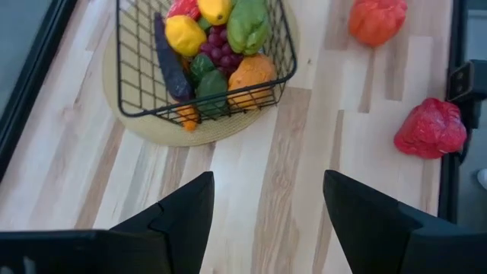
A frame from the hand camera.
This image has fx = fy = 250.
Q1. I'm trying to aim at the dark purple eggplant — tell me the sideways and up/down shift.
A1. 108 mm to the left; 2 mm up

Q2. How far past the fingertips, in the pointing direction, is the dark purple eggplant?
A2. 270 mm

